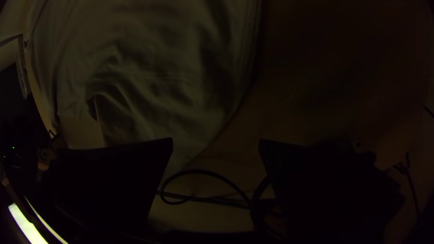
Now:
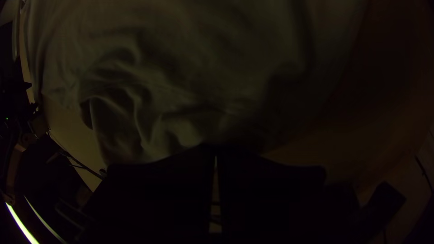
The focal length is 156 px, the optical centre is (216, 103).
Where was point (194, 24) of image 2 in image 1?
[147, 26]
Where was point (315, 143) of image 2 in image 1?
[271, 93]
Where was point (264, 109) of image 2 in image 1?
[206, 70]
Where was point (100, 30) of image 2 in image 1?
[94, 47]
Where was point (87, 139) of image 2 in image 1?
[99, 141]
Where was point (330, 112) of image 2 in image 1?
[271, 58]
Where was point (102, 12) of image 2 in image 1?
[94, 35]
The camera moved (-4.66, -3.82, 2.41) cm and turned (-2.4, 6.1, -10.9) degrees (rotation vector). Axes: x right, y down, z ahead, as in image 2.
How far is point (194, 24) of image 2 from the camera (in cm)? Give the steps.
Match in image 1: (147, 26)
Lens distortion: too large to triangulate
Depth ≈ 8.4 cm
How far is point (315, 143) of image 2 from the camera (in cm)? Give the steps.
Match in image 1: (271, 93)
Lens distortion: too large to triangulate
Depth ≈ 10.4 cm
